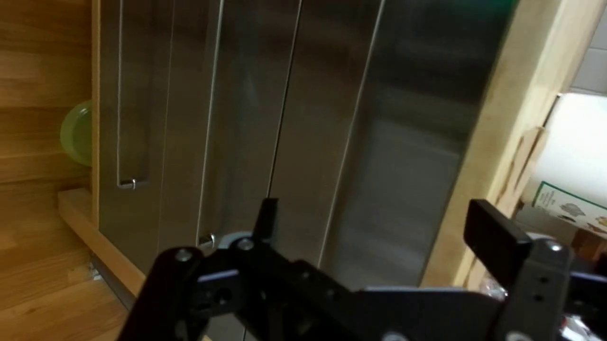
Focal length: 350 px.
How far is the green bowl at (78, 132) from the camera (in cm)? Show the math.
Real size ≈ 13.9 cm
Opposite edges: (76, 105), (76, 162)
Size in the image = 162 - 105 = 57 px
Distance from the camera = focal length * real size / size in the image = 350 * 13.9 / 57 = 85.4 cm
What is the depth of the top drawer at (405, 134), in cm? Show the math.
Real size ≈ 9.4 cm
Opposite edges: (356, 118), (463, 154)
Size in the image = sqrt((463 - 356)^2 + (154 - 118)^2) = 113 px
Distance from the camera = focal length * real size / size in the image = 350 * 9.4 / 113 = 29.1 cm
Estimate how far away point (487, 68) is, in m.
0.240
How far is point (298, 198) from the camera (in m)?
0.373
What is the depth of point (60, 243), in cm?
91.8
